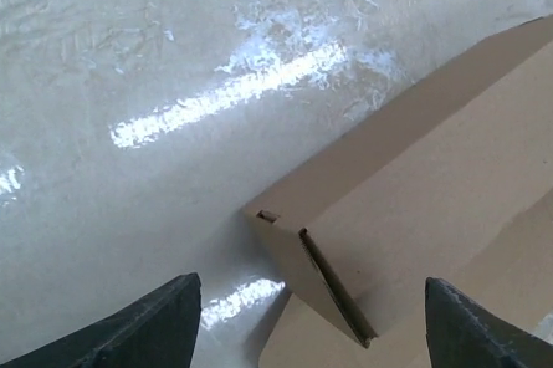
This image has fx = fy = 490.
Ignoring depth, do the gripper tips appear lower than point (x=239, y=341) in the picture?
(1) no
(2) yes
(1) no

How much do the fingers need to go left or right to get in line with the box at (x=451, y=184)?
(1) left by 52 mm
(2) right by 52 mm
(2) right by 52 mm

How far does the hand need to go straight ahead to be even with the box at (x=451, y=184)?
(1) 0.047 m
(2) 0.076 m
(1) 0.047 m

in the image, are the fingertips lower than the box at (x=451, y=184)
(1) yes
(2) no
(1) yes

